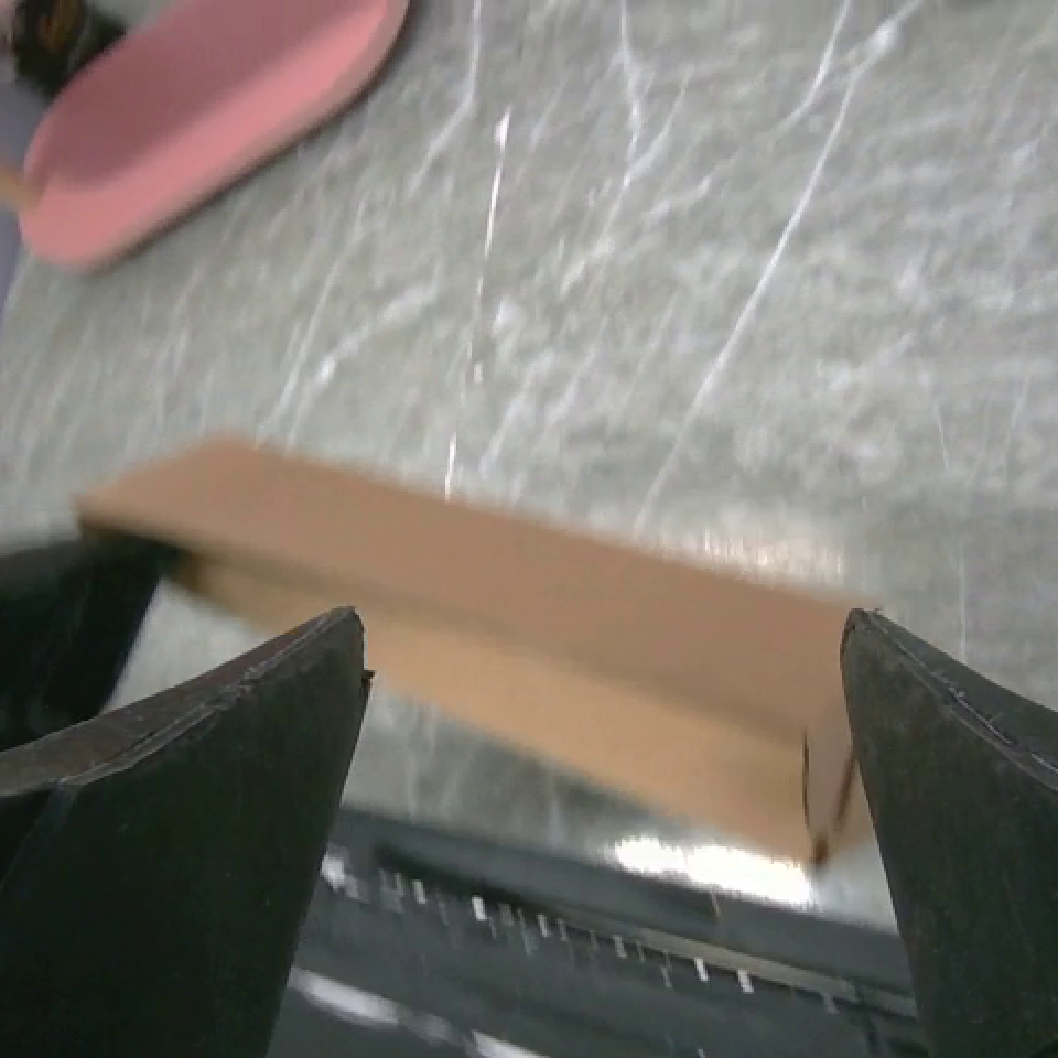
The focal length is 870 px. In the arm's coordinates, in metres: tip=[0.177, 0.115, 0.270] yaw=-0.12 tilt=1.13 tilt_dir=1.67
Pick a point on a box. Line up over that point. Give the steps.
Box: pixel (675, 682)
Spot straight below the gripper: (720, 653)
Offset right in the picture ≈ -0.008 m
Offset up in the picture ≈ -0.006 m
Picture right, in the arm's axes = (cos(yaw), sin(yaw)) = (cos(-0.12), sin(-0.12)) = (0.993, -0.120)
Picture up, in the arm's axes = (-sin(yaw), cos(yaw)) = (0.120, 0.993)
Move = offset right * picture right + offset up * picture up = -0.008 * (0.993, -0.120) + (-0.006) * (0.120, 0.993) = (-0.009, -0.005) m
Target = tip + move = (0.177, 0.115) + (-0.009, -0.005) = (0.168, 0.110) m
Distance to move = sqrt((-0.009)^2 + (-0.005)^2) = 0.010 m
Lined up already (within 0.02 m)? 0.010 < 0.02, so yes
